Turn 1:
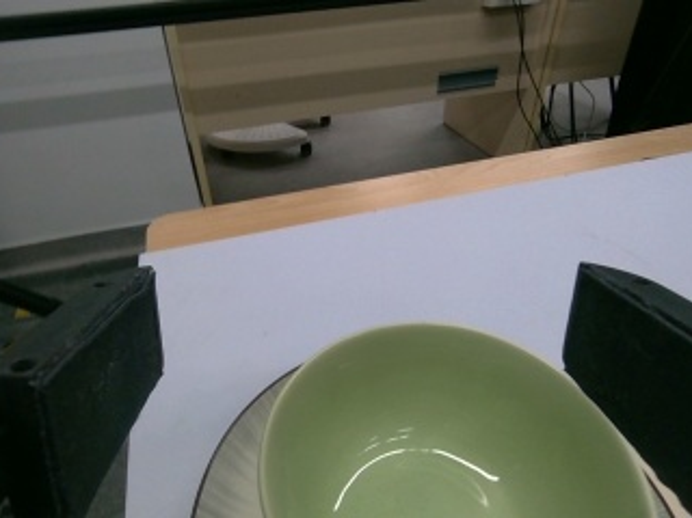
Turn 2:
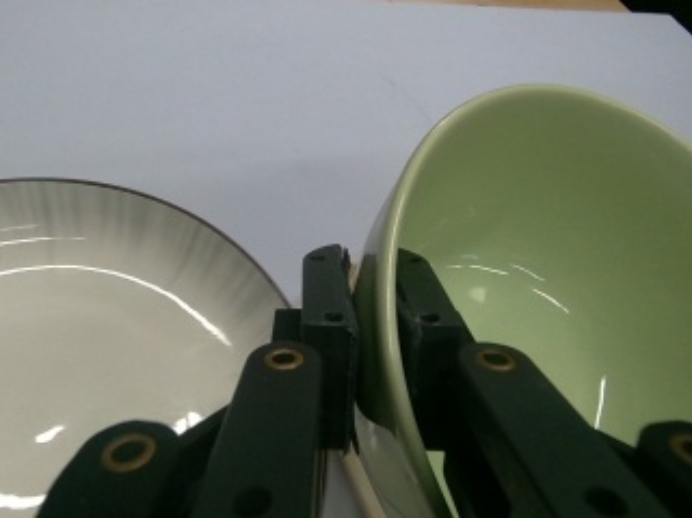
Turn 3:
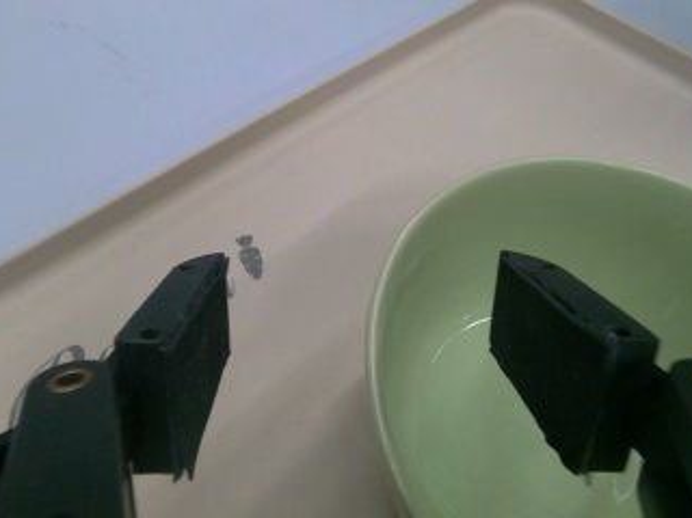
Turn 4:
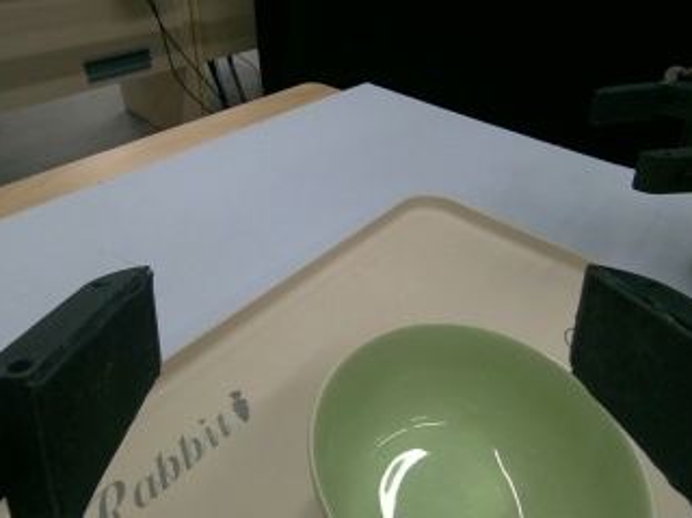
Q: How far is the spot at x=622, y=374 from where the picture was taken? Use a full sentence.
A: From the viewpoint of this photo, the spot at x=622, y=374 is 8.6 cm away.
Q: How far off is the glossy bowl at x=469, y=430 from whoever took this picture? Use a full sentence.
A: The distance from the camera to the glossy bowl at x=469, y=430 is 22.9 cm.
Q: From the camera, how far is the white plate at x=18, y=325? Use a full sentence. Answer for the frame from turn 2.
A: Relative to the camera, the white plate at x=18, y=325 sits at a depth of 15.7 cm.
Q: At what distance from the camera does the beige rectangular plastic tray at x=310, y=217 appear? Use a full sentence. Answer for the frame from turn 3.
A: Relative to the camera, the beige rectangular plastic tray at x=310, y=217 sits at a depth of 18.8 cm.
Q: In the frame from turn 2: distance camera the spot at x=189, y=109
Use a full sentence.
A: Relative to the camera, the spot at x=189, y=109 sits at a depth of 24.6 cm.
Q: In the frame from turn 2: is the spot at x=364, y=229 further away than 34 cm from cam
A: no
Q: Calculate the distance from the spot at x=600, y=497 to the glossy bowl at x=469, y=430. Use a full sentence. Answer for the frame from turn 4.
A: The glossy bowl at x=469, y=430 lies at a distance from the spot at x=600, y=497 of about 5.9 cm.
